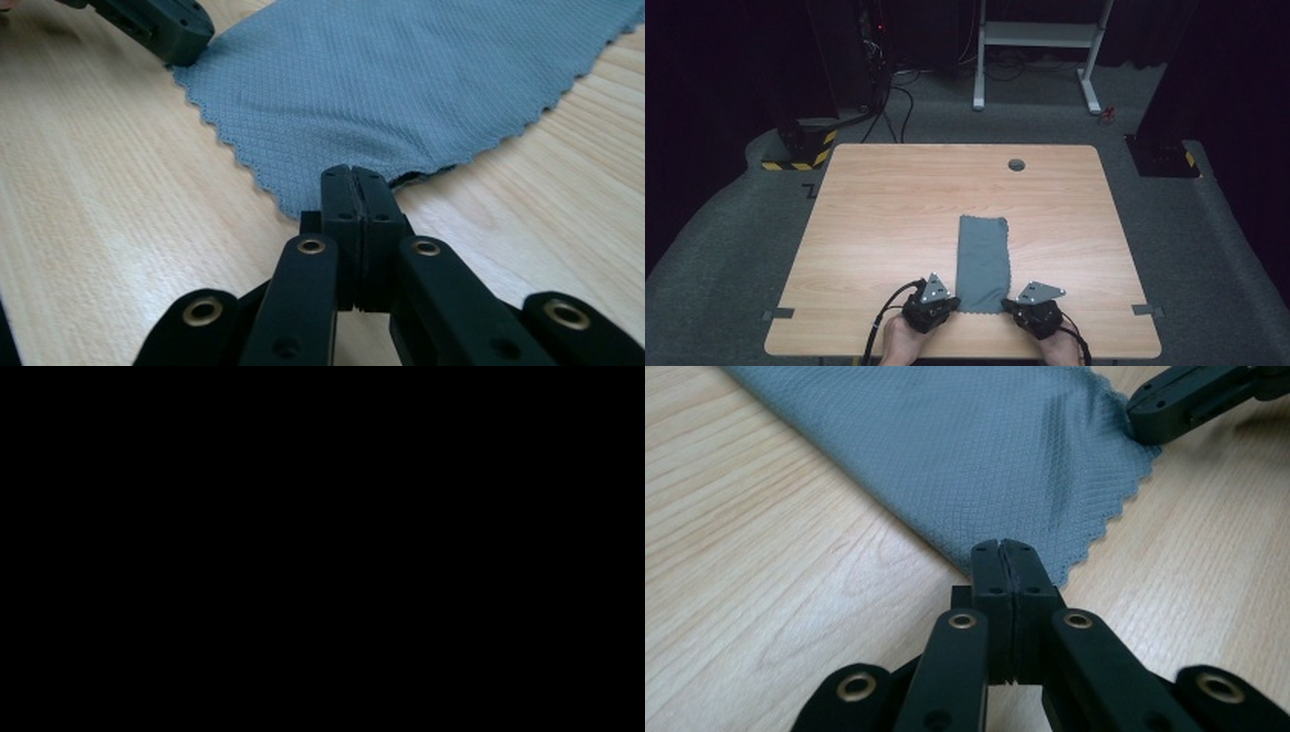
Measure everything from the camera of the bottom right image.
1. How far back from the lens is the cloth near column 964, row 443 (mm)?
about 132 millimetres
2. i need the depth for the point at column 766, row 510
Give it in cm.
about 12.1 centimetres
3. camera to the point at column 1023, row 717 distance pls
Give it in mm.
about 96 millimetres
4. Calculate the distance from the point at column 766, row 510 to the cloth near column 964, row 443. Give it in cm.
about 7.9 centimetres
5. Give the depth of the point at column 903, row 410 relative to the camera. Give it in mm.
about 147 millimetres
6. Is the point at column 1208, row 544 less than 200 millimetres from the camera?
yes
